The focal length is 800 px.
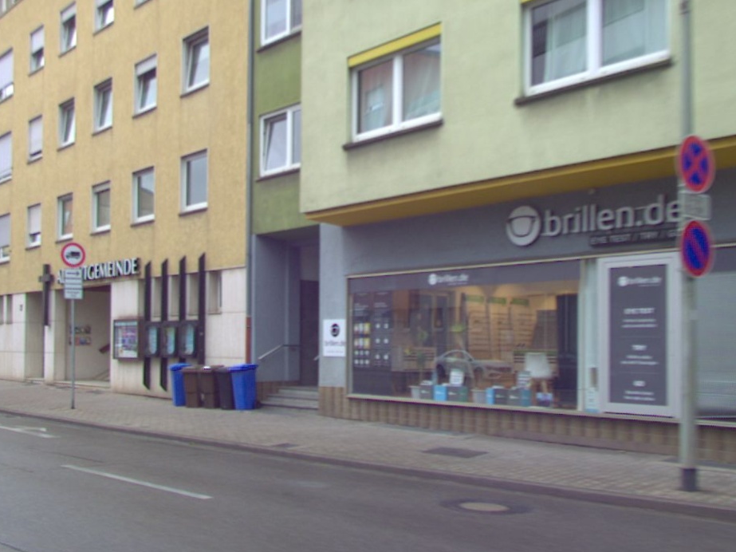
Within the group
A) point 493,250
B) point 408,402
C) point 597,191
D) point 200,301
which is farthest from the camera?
point 200,301

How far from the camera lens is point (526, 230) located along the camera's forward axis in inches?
492

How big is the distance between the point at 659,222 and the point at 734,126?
181 cm

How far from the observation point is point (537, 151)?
11314 millimetres

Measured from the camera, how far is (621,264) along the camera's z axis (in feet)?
37.2

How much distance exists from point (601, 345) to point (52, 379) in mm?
19046

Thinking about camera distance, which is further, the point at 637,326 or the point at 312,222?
the point at 312,222

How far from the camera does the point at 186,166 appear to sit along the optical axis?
19935 millimetres

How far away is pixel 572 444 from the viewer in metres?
11.7

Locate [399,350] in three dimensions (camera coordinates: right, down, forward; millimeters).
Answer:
(616, 1424, 15536)

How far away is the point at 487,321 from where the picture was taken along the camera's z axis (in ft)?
62.6

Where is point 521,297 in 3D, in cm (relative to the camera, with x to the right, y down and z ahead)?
(381, 54, 2021)

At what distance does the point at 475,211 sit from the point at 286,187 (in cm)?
507

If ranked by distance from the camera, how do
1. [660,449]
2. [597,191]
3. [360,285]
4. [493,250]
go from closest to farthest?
[660,449] < [597,191] < [493,250] < [360,285]

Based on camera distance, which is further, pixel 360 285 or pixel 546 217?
pixel 360 285

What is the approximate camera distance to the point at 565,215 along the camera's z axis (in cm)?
1210

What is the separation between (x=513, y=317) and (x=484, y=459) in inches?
365

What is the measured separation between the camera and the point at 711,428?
10420 mm

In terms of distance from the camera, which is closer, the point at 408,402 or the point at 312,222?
the point at 408,402

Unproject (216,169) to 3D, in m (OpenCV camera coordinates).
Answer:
(-3.56, -2.42, 18.61)

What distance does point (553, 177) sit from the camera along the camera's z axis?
1133 cm

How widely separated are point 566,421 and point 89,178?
16860mm

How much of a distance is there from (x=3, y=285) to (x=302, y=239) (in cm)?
1597
